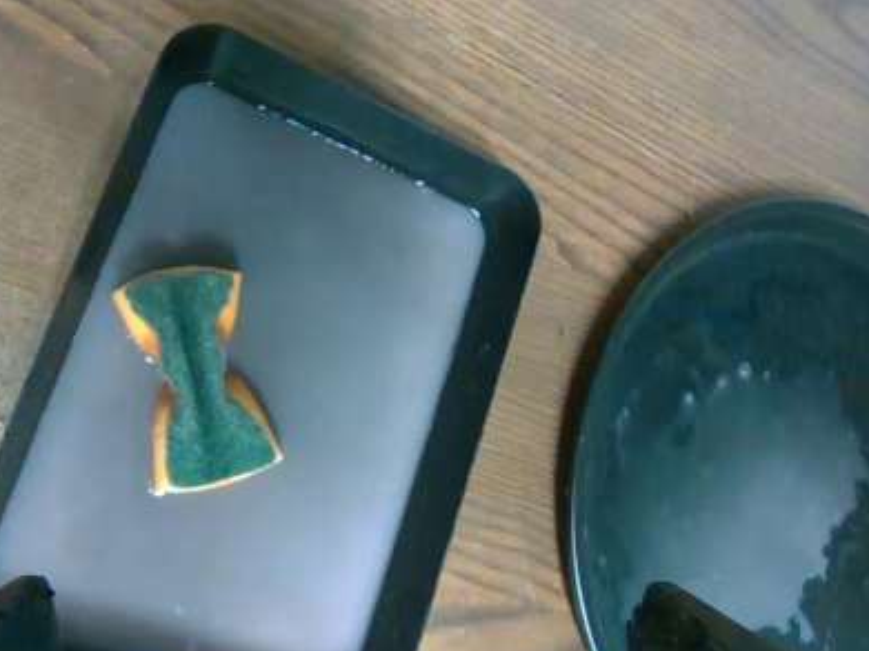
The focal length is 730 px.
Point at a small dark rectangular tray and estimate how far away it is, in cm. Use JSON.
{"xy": [214, 58], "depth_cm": 31.8}
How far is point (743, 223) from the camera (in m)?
0.42
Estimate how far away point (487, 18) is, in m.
0.39
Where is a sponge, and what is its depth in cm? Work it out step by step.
Position in the image: (214, 438)
Endpoints: (174, 269), (220, 484)
Span in pixels = sqrt((220 - 174)^2 + (484 - 269)^2) = 220 px
True span ≈ 9.0 cm
Depth = focal length * true span / span in pixels = 730 * 9.0 / 220 = 29.9 cm
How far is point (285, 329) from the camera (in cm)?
33.8
